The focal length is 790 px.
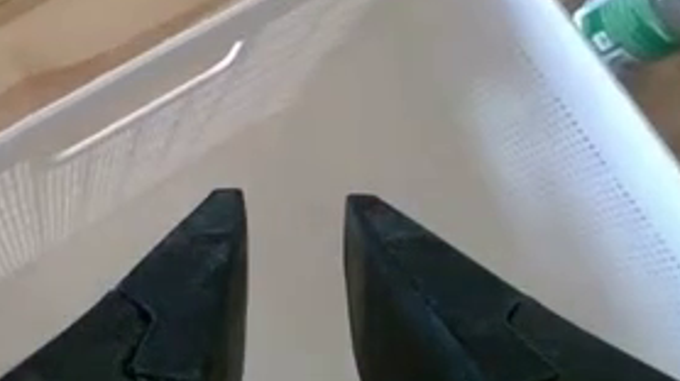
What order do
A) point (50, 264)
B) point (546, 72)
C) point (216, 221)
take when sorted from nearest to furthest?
point (216, 221)
point (546, 72)
point (50, 264)

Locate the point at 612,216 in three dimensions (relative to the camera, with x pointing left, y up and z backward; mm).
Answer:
(-114, -10, -359)

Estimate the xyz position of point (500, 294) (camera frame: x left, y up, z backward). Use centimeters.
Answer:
(-1.5, -1.0, -8.1)

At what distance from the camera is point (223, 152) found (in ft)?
1.56

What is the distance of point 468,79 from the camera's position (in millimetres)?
374

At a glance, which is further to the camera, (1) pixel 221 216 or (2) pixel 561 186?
(2) pixel 561 186

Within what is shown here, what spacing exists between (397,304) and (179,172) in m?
0.39

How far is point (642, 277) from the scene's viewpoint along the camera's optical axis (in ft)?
1.20

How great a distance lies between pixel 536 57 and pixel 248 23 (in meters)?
0.12

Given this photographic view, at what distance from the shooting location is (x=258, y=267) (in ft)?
1.54

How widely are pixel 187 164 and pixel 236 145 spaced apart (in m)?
0.03

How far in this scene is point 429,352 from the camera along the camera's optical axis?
0.270 feet

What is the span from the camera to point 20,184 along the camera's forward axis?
0.28m

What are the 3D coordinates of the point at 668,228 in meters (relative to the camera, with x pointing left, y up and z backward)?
(-0.130, -0.014, -0.340)

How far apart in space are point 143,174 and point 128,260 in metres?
0.06

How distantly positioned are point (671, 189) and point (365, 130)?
8.68 inches

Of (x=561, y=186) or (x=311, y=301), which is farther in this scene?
(x=311, y=301)

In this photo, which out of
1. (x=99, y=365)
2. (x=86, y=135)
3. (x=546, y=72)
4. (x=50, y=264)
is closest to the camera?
(x=99, y=365)

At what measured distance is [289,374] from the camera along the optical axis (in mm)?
464

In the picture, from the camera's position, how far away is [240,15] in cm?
27.3

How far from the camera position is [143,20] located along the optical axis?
0.48 m

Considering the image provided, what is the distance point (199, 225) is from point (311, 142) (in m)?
0.41

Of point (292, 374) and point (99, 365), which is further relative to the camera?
point (292, 374)
